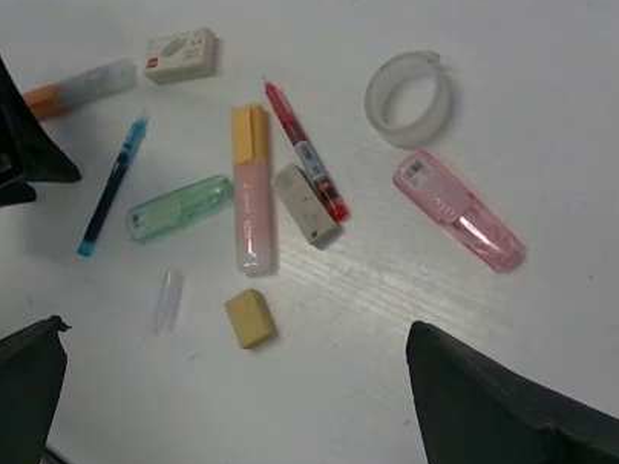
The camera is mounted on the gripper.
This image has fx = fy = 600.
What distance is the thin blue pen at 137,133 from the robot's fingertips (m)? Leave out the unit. 0.347
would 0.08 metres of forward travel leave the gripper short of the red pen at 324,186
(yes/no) Yes.
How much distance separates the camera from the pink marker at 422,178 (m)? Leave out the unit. 0.345
